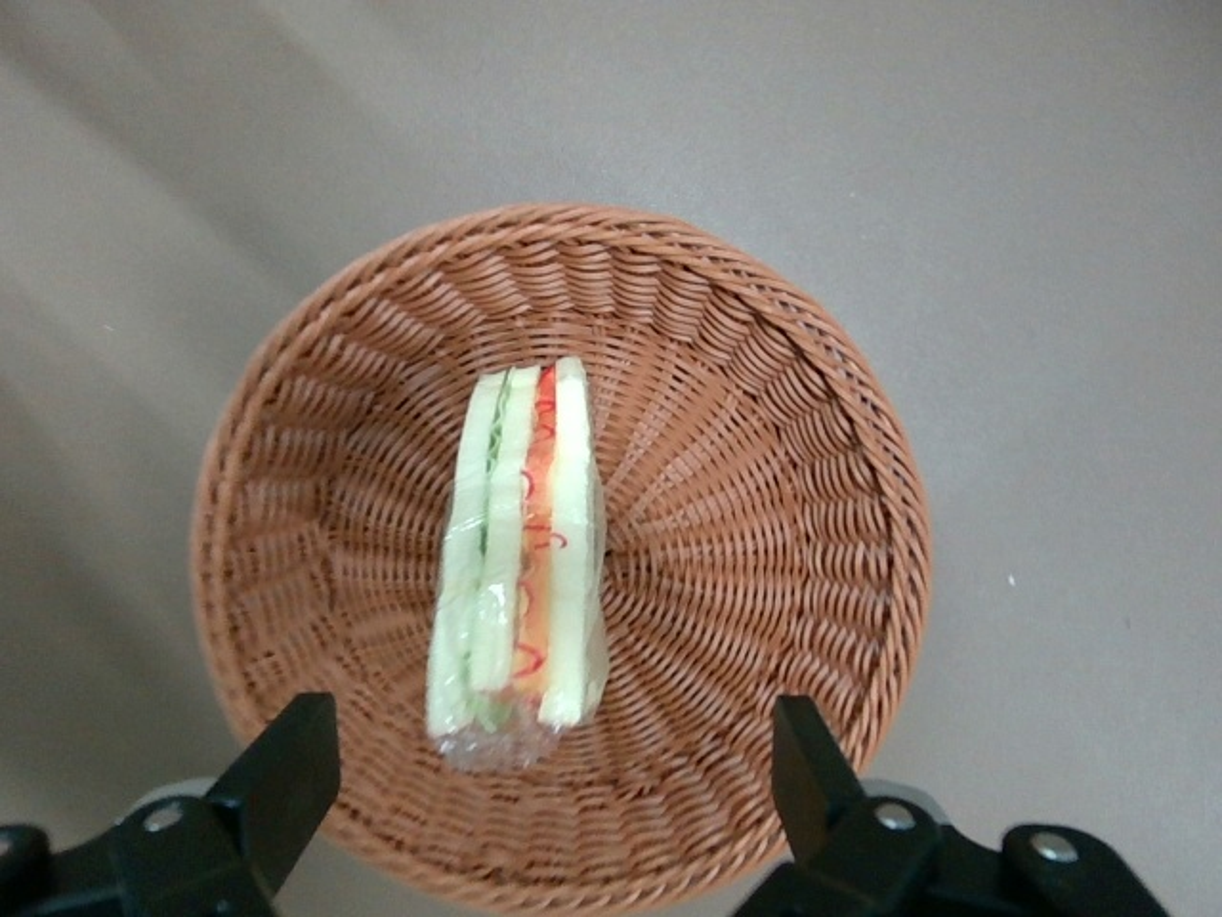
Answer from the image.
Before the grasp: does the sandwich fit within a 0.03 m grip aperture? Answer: no
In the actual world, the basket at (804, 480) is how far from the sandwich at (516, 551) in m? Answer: 0.143 m
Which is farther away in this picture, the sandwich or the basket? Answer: the basket
